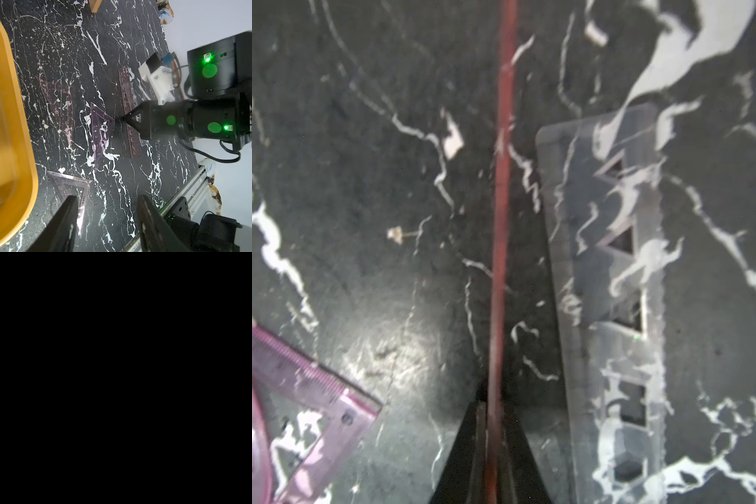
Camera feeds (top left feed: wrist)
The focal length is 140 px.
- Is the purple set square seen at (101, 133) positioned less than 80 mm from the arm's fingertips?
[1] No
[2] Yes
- 1
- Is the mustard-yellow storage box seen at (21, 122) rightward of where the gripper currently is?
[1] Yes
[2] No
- 2
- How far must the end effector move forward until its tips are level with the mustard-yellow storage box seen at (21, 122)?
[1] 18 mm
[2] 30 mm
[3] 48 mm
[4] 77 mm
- 4
